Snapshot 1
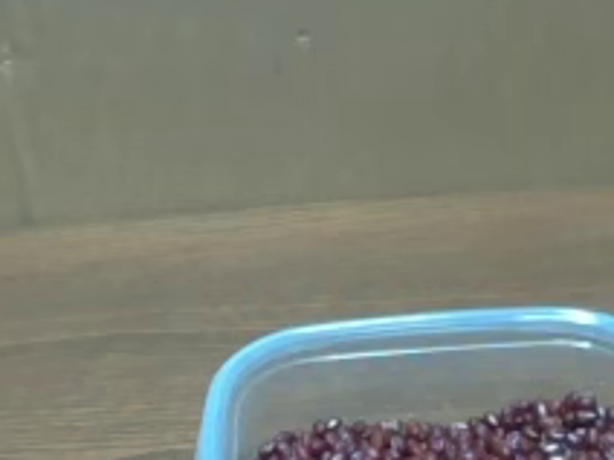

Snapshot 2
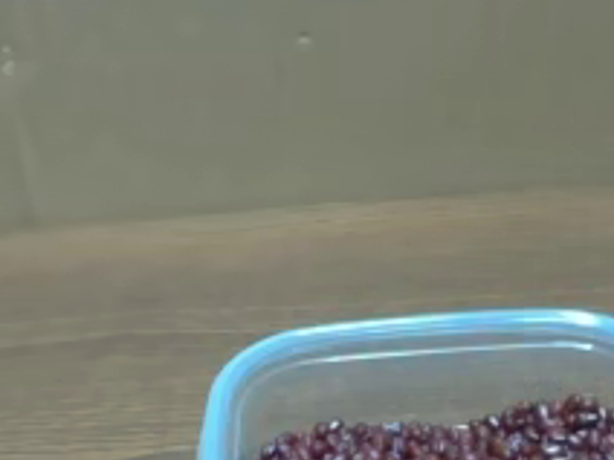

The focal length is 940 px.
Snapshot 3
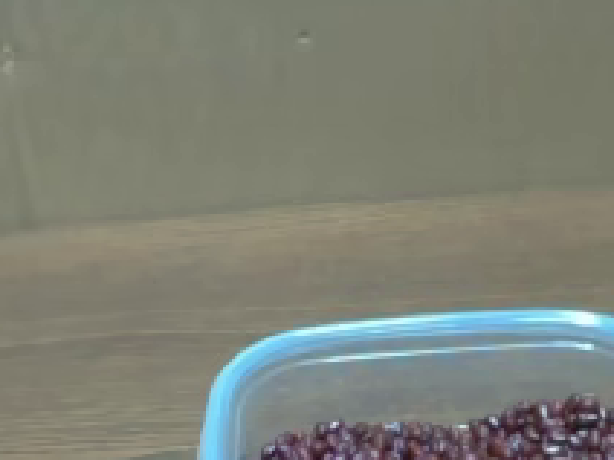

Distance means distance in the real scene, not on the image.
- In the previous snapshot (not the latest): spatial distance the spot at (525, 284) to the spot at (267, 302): 13.8cm
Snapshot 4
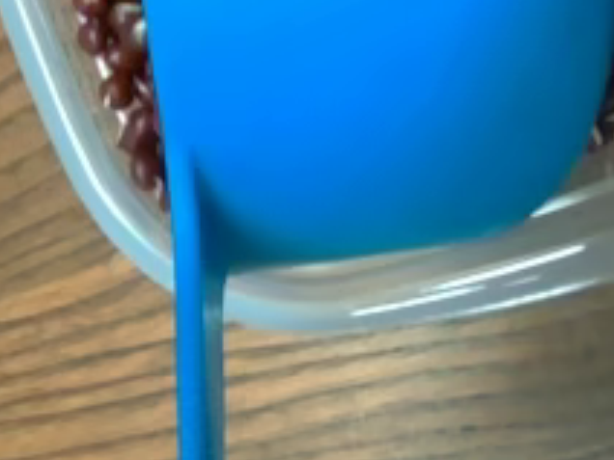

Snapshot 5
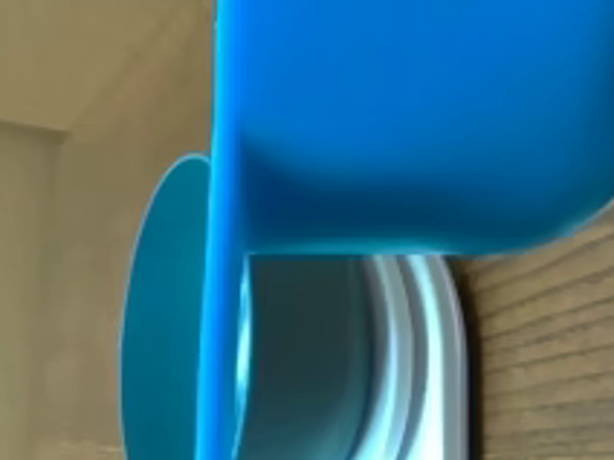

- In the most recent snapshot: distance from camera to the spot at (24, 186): 119.4cm
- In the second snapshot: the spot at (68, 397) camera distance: 44.4cm
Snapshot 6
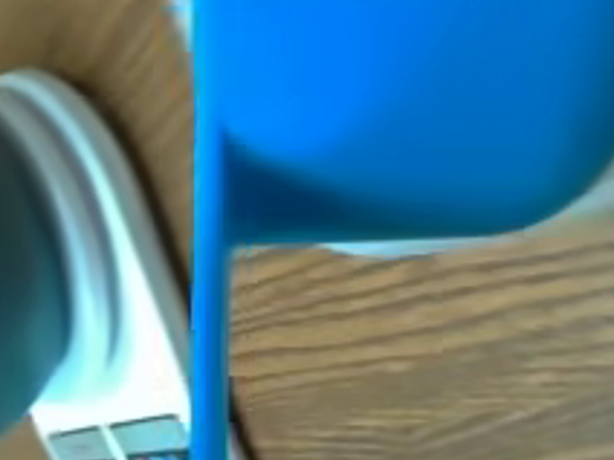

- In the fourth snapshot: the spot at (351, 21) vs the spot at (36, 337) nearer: The spot at (351, 21)
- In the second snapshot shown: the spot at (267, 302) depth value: 51.4cm
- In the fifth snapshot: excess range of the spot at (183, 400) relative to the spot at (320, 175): 37.6cm
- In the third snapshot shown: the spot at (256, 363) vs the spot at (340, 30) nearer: The spot at (256, 363)
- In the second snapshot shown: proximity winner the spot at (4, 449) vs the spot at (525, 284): The spot at (4, 449)
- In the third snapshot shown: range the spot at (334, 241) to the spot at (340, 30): 13.1cm
